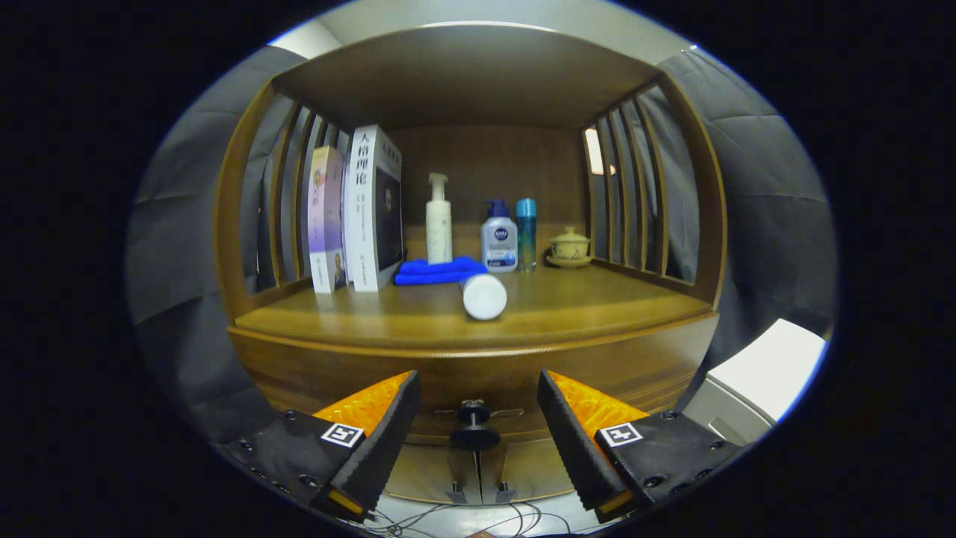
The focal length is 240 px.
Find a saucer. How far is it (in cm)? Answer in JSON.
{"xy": [570, 263], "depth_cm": 41.5}
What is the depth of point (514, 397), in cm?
16.8
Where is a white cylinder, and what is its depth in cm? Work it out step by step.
Location: (484, 296)
Opposite edges: (462, 297), (507, 297)
Apparent span = 507 - 462 = 45 px
Actual span ≈ 3.6 cm
Depth = focal length * actual span / apparent span = 240 * 3.6 / 45 = 19.2 cm
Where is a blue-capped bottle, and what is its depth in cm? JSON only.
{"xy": [499, 237], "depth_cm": 38.8}
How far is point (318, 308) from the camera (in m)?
0.229
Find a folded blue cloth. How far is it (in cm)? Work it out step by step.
Location: (437, 270)
Opposite edges: (396, 273), (485, 268)
Apparent span = sqrt((485 - 396)^2 + (273 - 268)^2) = 89 px
Actual span ≈ 13.0 cm
Depth = focal length * actual span / apparent span = 240 * 13.0 / 89 = 35.1 cm
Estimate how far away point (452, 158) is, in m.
0.455
